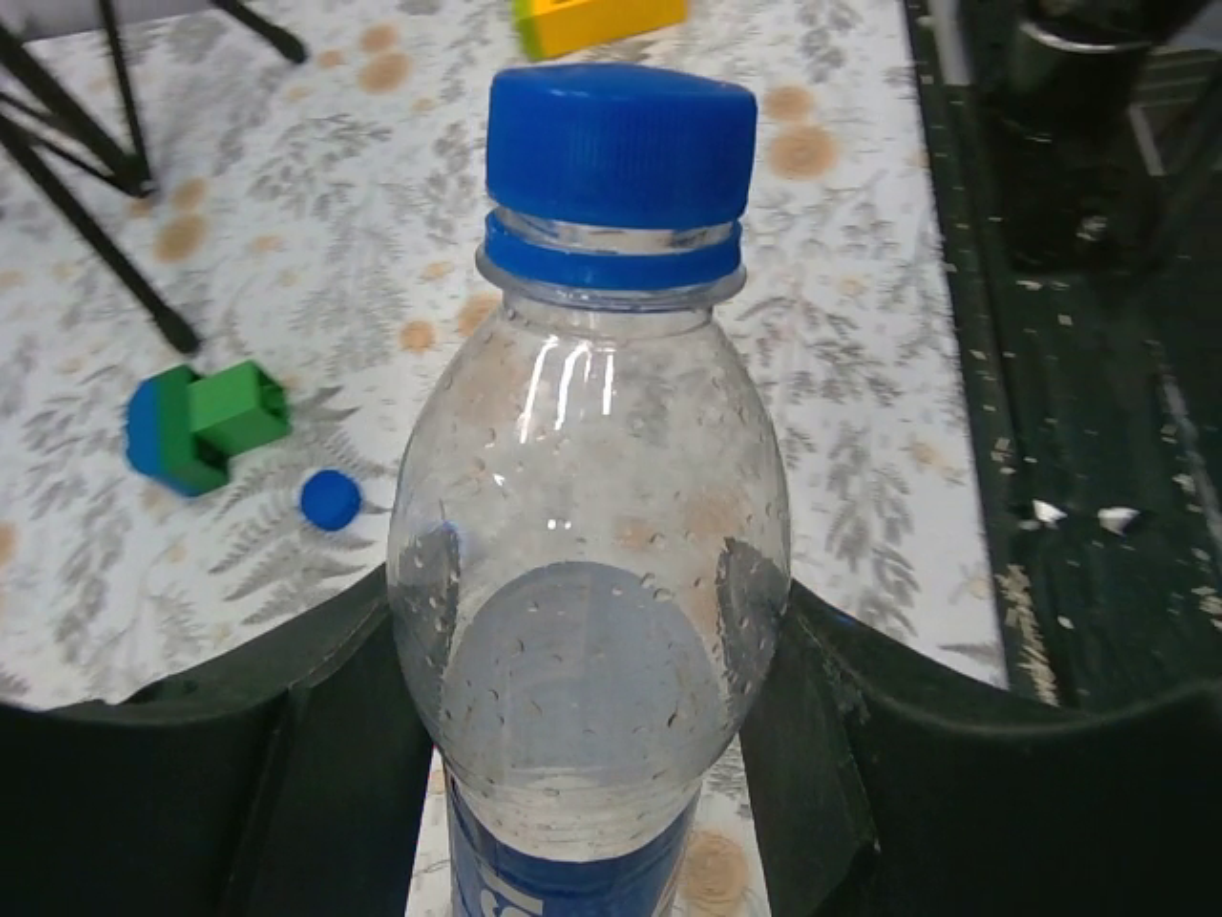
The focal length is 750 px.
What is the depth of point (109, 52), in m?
0.453
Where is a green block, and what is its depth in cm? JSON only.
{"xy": [239, 405], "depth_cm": 38.7}
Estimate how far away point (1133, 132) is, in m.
0.378
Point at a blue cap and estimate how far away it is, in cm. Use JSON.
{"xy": [329, 495], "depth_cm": 37.9}
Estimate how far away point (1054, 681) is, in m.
0.295
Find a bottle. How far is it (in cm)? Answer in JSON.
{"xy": [587, 568], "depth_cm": 8.7}
